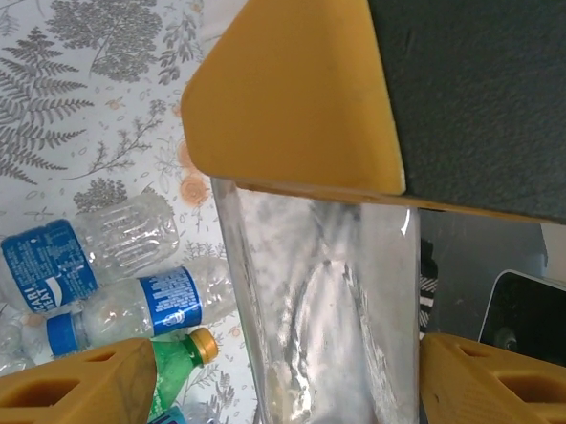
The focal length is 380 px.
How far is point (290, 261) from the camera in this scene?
81mm

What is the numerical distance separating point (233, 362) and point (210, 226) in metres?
0.139

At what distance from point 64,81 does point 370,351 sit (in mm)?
391

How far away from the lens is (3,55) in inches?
13.35

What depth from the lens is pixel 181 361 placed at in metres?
0.306

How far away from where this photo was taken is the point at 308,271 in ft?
0.268

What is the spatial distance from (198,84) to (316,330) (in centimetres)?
5.5

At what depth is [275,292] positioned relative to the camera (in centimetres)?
8.0

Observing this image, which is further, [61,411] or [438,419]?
[438,419]

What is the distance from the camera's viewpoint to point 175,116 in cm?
40.7

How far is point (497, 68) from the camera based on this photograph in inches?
1.70

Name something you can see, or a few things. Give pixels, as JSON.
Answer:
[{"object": "clear bottle", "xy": [321, 320]}]

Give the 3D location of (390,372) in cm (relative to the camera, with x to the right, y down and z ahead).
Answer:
(2.5, 3.8, 8.7)

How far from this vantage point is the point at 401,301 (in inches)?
3.38

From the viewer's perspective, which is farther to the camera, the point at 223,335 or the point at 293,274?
the point at 223,335

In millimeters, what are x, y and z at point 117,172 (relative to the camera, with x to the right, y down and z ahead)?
(-161, -38, 362)

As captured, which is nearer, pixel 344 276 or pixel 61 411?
pixel 61 411

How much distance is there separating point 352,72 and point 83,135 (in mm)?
372
